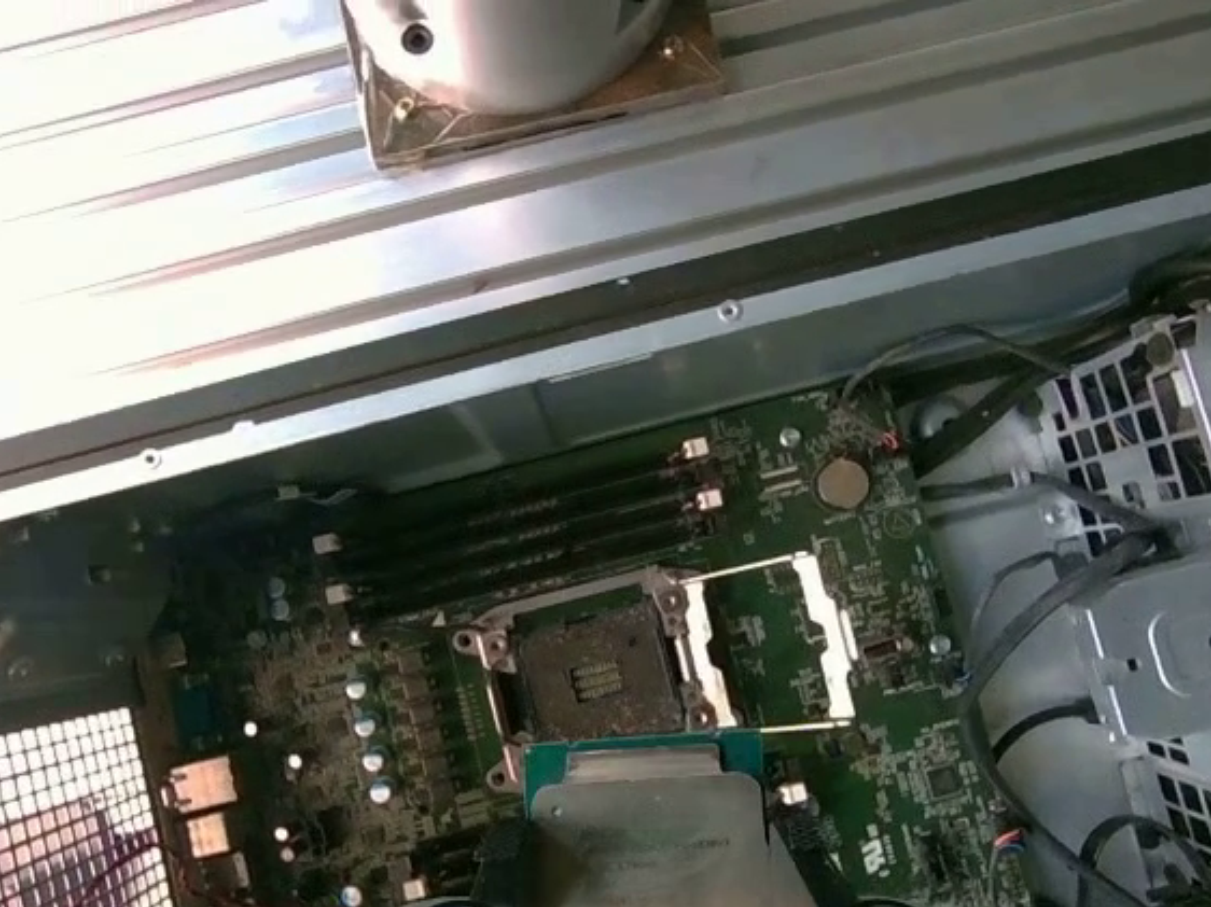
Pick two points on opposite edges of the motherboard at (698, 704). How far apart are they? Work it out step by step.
Physical span ≈ 28.4 cm
Opposite edges: (236, 791), (959, 656)
Apparent span = √((959 − 236)² + (791 − 656)²) = 735 px
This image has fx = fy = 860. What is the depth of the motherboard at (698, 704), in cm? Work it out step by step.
Depth = focal length × physical span / apparent span = 860 × 28.4 / 735 = 33.2 cm
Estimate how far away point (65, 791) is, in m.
0.262
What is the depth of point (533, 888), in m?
0.154
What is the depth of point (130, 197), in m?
0.376
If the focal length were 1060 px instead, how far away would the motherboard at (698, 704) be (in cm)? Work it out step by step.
Depth = focal length × physical span / apparent span = 1060 × 28.4 / 735 = 41.0 cm
